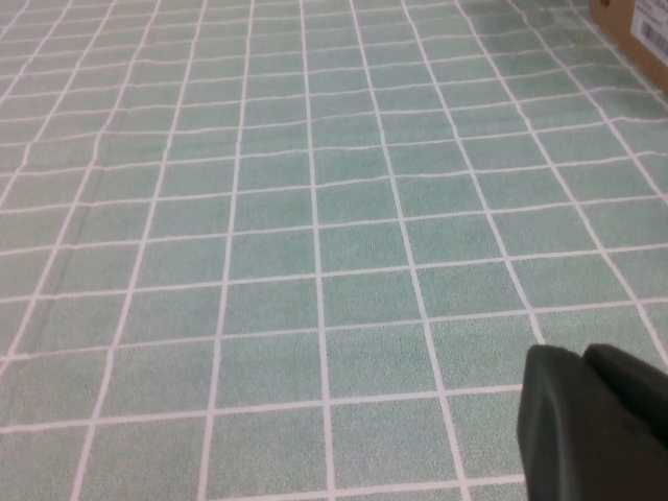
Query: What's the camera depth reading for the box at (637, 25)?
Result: 47.2 centimetres.
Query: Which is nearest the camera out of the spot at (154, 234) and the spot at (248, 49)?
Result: The spot at (154, 234).
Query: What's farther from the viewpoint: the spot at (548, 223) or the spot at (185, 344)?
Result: The spot at (548, 223).
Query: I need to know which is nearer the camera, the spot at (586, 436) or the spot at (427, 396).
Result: The spot at (586, 436).
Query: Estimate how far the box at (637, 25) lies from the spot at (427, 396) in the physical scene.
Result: 35.9 centimetres.
